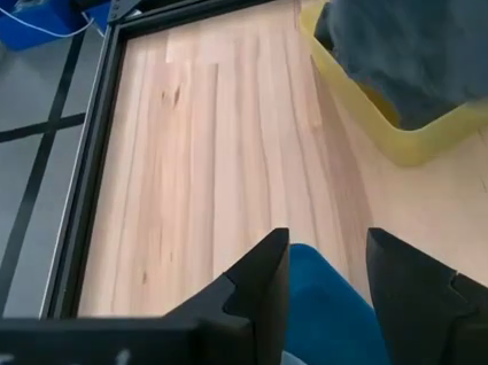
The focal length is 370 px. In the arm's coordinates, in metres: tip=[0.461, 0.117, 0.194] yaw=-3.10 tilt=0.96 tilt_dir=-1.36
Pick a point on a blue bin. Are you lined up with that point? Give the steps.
Blue bin: at (316, 288)
Going straight down, the gripper lands at: (377, 354)
Gap right in the picture ≈ -0.042 m
Gap up in the picture ≈ 0.050 m
Picture right, in the arm's axes = (cos(yaw), sin(yaw)) = (cos(-3.10), sin(-3.10)) = (-0.999, -0.042)
Picture up, in the arm's axes = (-sin(yaw), cos(yaw)) = (0.042, -0.999)
Move = gap right × picture right + gap up × picture up = -0.042 × (-0.999, -0.042) + 0.050 × (0.042, -0.999) = (0.044, -0.048) m
Target = tip + move = (0.461, 0.117) + (0.044, -0.048) = (0.505, 0.069) m
Length of the move = √(0.044² + (-0.048)²) = 0.065 m
Lined up (within 0.02 m)? 0.065 ≥ 0.02, so no
